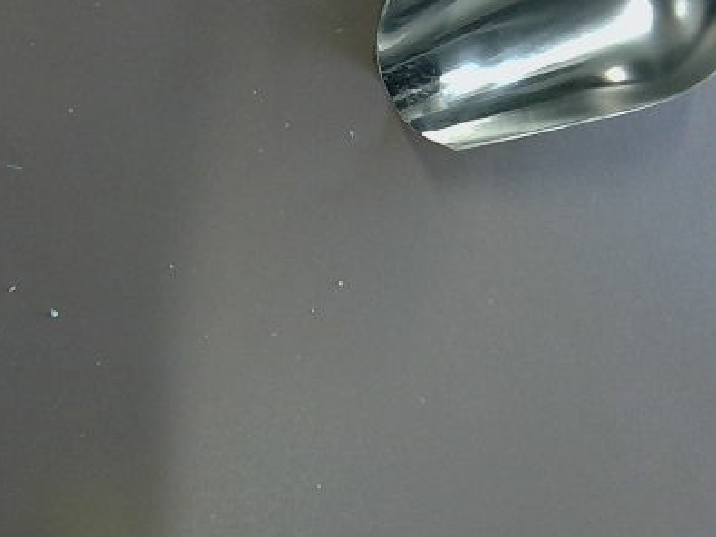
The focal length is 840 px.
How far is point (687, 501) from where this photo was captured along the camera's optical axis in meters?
0.376

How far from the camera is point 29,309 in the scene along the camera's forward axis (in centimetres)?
34.6

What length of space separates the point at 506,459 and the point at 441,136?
142mm

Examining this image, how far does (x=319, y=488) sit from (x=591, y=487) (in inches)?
4.66

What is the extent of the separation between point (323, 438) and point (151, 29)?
18.5cm

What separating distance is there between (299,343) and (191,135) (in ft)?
0.322

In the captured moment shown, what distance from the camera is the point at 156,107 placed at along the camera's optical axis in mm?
342

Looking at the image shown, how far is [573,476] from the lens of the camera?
1.216ft

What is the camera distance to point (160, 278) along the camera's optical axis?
13.72 inches

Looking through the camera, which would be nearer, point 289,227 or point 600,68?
point 600,68

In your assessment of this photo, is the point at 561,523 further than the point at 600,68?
Yes

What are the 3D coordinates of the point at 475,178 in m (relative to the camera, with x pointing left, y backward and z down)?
(-0.050, -0.354, -0.038)

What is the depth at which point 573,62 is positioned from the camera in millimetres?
329

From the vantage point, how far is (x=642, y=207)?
361 mm

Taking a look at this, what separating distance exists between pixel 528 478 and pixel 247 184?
0.175 meters

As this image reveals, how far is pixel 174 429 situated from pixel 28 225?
0.103 m

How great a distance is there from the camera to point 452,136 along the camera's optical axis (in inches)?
13.48

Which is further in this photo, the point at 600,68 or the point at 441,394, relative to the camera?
the point at 441,394

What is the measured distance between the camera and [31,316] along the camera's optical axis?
346mm

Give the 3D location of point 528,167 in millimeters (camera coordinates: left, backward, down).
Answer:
(-73, -356, -43)

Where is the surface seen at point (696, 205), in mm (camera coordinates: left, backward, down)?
(-147, -363, -27)
